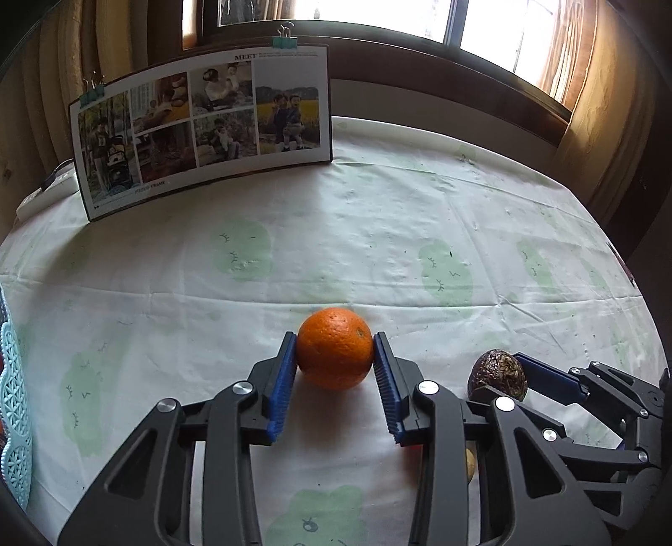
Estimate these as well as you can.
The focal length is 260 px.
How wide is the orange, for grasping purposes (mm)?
35 millimetres

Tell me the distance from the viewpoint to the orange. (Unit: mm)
105 millimetres

